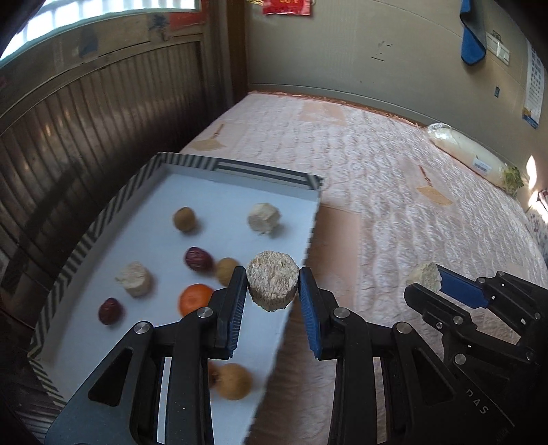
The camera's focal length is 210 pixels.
Prompt: Find the beige freeze-dried fruit chunk in the image. Is the striped tray near x=102, y=219 to the right or left of it?
Response: left

Prompt: Please say whether the beige freeze-dried fruit chunk is narrow enough for gripper fingers that open to 0.066 m. True or false?
Response: True.

Prompt: Can you tell me if the striped tray near x=102, y=219 is right or left of the orange near x=195, y=300 in this shot?
Response: left

Prompt: Which way in the image, up or down, should the robot move the striped tray near x=102, y=219 to put it at the orange near x=195, y=300?
Response: down

